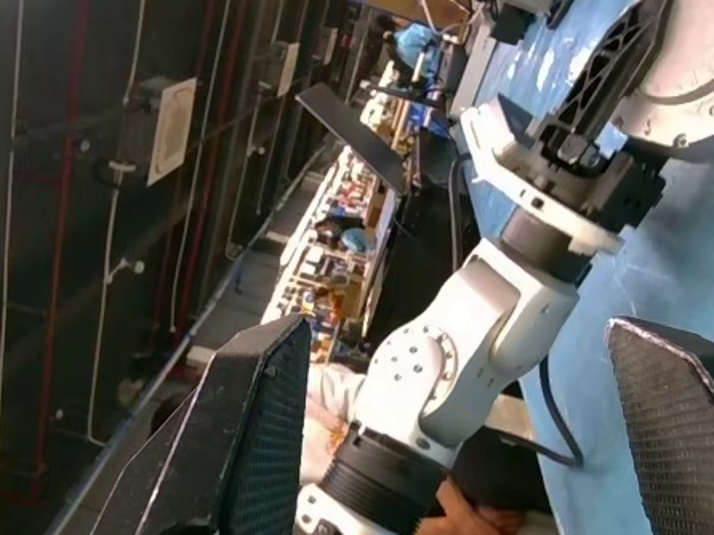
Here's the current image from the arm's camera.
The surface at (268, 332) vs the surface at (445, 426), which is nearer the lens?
the surface at (268, 332)
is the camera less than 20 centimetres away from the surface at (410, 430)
no
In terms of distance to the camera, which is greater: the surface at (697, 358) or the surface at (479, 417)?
the surface at (479, 417)
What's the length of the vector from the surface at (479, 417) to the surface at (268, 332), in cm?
approx. 23.4 centimetres
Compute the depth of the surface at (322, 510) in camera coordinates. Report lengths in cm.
approx. 30.4 centimetres
